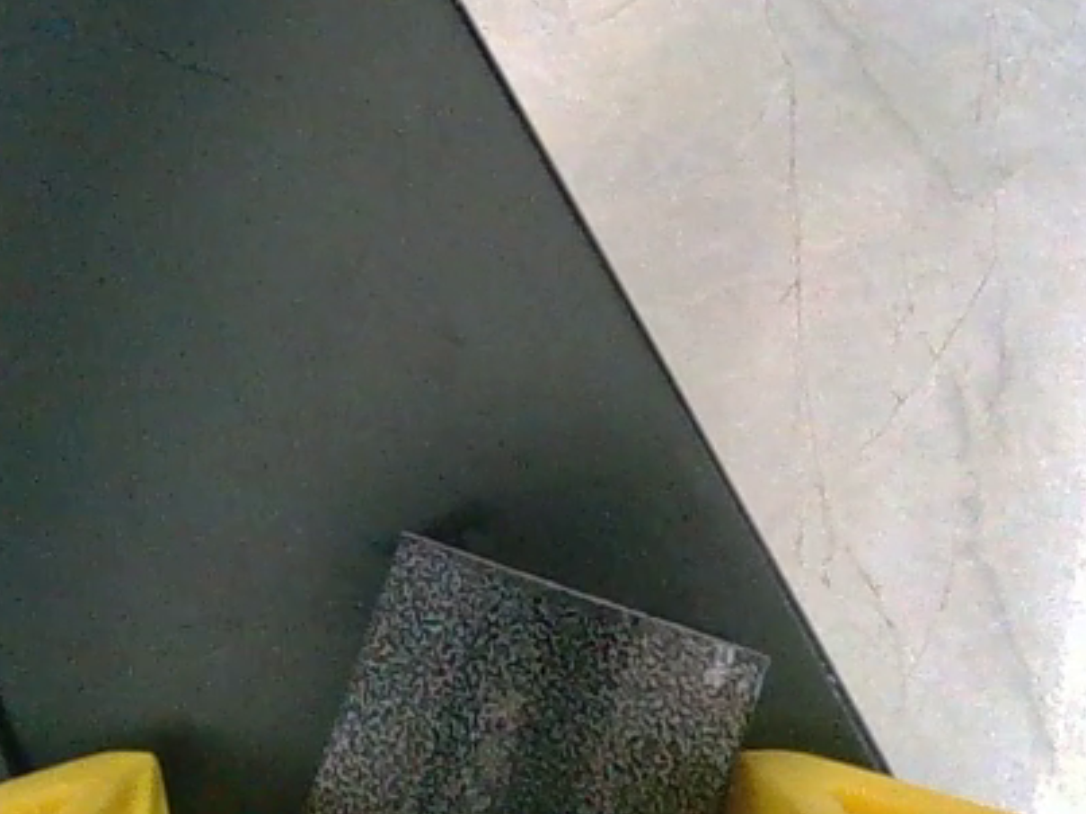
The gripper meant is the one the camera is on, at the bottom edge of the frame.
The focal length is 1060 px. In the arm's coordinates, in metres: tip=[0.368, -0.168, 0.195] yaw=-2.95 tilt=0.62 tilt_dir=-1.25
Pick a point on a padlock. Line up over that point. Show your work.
Padlock: at (537, 753)
Spot straight below the gripper: (449, 811)
Gap right in the picture ≈ 0.007 m
Gap up in the picture ≈ 0.007 m
Picture right, in the arm's axes = (cos(yaw), sin(yaw)) = (cos(-2.95), sin(-2.95)) = (-0.982, -0.190)
Picture up, in the arm's axes = (-sin(yaw), cos(yaw)) = (0.190, -0.982)
Move = gap right · picture right + gap up · picture up = 0.007 · (-0.982, -0.190) + 0.007 · (0.190, -0.982) = (-0.006, -0.008) m
Target = tip + move = (0.368, -0.168) + (-0.006, -0.008) = (0.362, -0.176) m
Length of the move = √((-0.006)² + (-0.008)²) = 0.010 m
Already lined up (within 0.02 m)? 0.010 < 0.02, so yes
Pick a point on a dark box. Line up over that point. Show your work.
Dark box: at (189, 300)
Spot straight below the gripper: (449, 811)
Gap right in the picture ≈ -0.025 m
Gap up in the picture ≈ 0.048 m
Picture right, in the arm's axes = (cos(yaw), sin(yaw)) = (cos(-2.95), sin(-2.95)) = (-0.982, -0.190)
Picture up, in the arm's axes = (-sin(yaw), cos(yaw)) = (0.190, -0.982)
Move = gap right · picture right + gap up · picture up = -0.025 · (-0.982, -0.190) + 0.048 · (0.190, -0.982) = (0.034, -0.042) m
Target = tip + move = (0.368, -0.168) + (0.034, -0.042) = (0.402, -0.210) m
Length of the move = √(0.034² + (-0.042)²) = 0.054 m
Already lined up (within 0.02 m)? 0.054 ≥ 0.02, so no
